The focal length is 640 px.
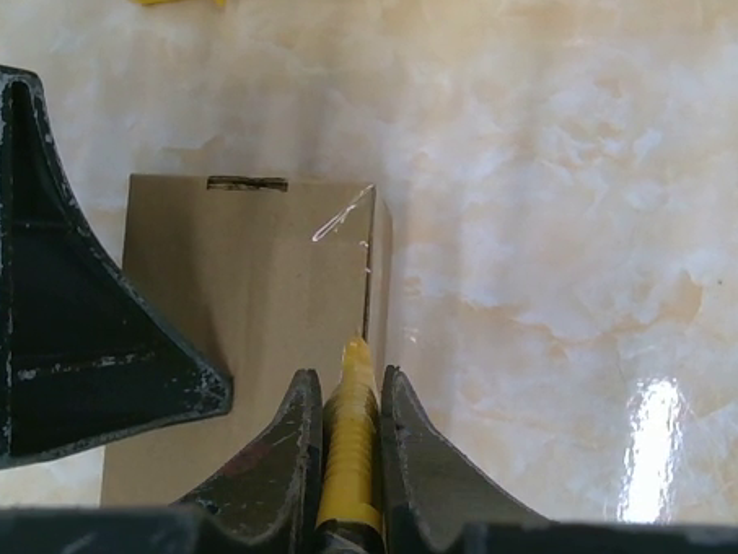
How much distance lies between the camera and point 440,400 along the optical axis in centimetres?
26.0

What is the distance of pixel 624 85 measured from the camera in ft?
0.863

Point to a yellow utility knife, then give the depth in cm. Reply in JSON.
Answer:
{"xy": [349, 465], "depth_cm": 11.0}

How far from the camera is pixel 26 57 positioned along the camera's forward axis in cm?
30.5

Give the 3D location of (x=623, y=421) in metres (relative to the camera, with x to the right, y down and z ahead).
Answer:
(0.101, 0.057, 0.249)

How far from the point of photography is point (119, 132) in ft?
0.964

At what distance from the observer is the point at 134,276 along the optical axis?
9.11 inches

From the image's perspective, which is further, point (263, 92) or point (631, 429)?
point (263, 92)

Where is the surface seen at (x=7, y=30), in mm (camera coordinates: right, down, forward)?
(-173, -118, 308)

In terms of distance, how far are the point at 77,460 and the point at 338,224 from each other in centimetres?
16.6

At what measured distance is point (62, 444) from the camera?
17.6cm

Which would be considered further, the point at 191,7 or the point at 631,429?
the point at 191,7

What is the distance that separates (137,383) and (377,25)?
18.2cm

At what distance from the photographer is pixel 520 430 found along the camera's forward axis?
10.01 inches

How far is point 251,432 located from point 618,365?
0.475ft

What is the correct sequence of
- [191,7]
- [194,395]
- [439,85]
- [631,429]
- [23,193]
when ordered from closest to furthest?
[23,193]
[194,395]
[631,429]
[439,85]
[191,7]

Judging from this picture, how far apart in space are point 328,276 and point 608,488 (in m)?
0.139

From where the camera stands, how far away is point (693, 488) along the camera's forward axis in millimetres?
242
